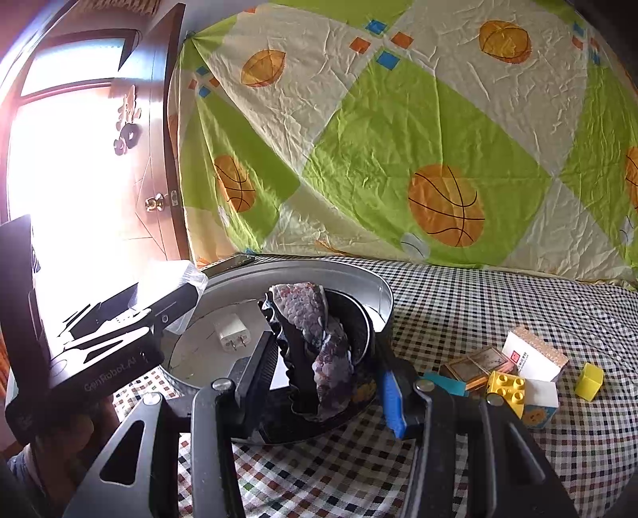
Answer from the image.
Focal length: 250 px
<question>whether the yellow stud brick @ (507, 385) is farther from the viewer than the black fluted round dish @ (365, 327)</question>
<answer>yes</answer>
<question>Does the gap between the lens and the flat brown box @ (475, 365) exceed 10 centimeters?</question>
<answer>yes</answer>
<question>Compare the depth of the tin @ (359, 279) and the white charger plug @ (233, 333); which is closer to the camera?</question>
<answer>the white charger plug</answer>
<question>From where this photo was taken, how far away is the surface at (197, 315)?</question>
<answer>approx. 31.8 centimeters</answer>
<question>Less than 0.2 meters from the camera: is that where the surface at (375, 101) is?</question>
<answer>no</answer>
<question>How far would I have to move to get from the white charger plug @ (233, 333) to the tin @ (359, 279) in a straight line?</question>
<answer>approx. 17.5 centimeters</answer>
